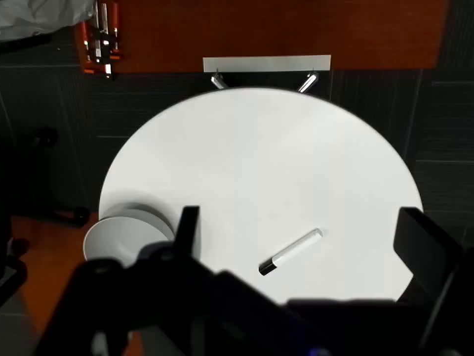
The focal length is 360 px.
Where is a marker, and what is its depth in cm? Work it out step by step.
Location: (290, 250)
Edge pixels: (259, 272), (321, 231)
Size in pixels = sqrt((321 - 259)**2 + (272 - 231)**2) = 74 px
Physical size ~ 14.0 cm
Distance from the camera = focal length * physical size / size in pixels = 360 * 14.0 / 74 = 68.1 cm
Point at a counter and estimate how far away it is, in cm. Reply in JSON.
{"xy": [256, 149], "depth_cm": 59.8}
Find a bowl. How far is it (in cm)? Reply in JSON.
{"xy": [122, 236], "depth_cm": 64.1}
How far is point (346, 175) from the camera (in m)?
0.60
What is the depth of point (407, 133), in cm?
136.2
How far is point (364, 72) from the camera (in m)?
1.28
